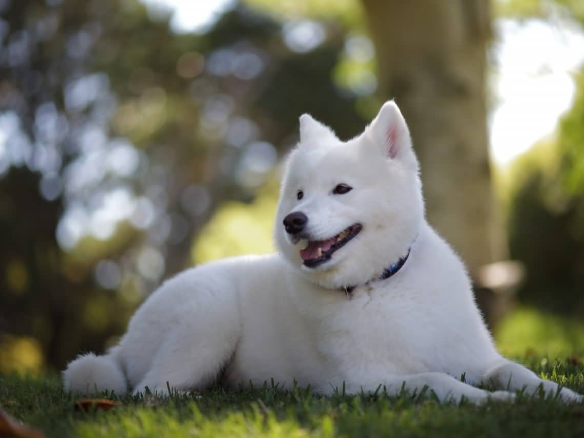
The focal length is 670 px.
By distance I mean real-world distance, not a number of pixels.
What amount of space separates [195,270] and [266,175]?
1736 centimetres

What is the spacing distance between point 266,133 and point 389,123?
63.0 ft

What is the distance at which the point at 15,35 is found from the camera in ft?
51.5

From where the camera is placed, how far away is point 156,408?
9.78ft

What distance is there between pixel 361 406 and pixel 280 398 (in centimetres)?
56

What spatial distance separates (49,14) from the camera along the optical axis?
1641 cm

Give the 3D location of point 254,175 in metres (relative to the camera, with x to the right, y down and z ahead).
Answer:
(-1.22, -1.43, 21.92)

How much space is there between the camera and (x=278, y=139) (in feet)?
73.8

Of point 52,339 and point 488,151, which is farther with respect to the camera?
point 52,339

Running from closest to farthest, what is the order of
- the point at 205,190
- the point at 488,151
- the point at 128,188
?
the point at 488,151
the point at 128,188
the point at 205,190

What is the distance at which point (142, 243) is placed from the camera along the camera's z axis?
18.3m

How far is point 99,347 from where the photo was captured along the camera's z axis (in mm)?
14704

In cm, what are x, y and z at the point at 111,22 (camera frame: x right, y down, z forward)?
(-479, -521, 1782)

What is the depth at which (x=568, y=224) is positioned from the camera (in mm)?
14326

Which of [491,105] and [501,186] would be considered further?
[501,186]

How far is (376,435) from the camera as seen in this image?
2.42 meters

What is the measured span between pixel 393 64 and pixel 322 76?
39.8 feet

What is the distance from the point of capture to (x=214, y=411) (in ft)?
9.54

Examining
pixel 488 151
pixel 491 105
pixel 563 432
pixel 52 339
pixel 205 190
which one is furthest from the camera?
pixel 205 190

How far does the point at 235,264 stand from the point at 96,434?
1704 mm

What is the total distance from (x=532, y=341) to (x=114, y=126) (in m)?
11.8

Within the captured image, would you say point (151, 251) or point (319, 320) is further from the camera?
point (151, 251)

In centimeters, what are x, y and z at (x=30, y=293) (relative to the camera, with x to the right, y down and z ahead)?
(-525, 151, 1354)
